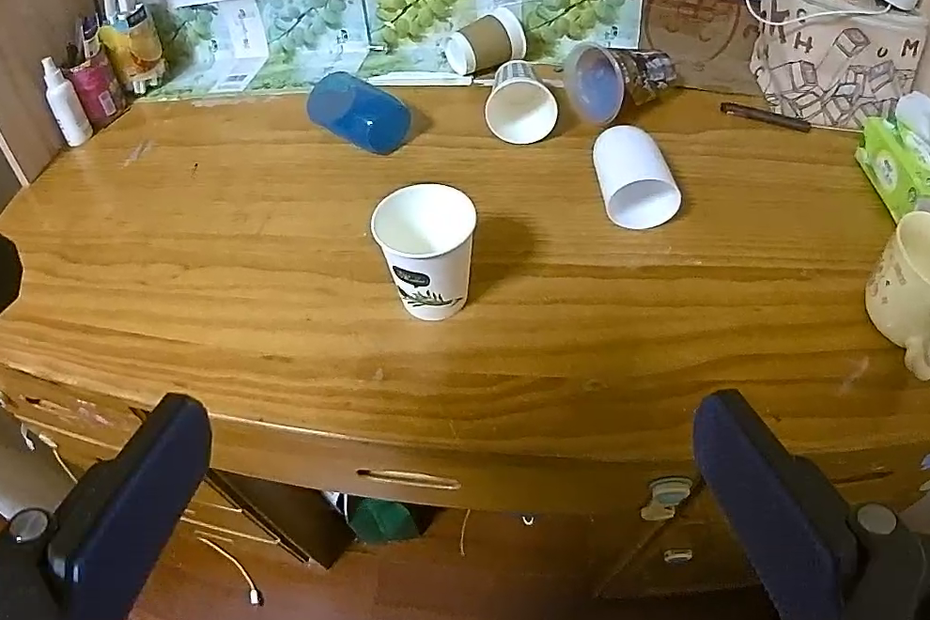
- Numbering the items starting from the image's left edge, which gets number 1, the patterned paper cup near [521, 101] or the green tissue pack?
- the patterned paper cup
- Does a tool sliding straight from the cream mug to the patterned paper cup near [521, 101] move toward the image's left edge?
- yes
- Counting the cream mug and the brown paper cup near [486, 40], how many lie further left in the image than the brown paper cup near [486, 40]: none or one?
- none
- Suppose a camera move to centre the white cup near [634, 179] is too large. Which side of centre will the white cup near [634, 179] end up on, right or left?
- left
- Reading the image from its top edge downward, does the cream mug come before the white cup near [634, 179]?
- no
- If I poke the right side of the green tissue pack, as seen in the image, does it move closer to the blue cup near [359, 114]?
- yes
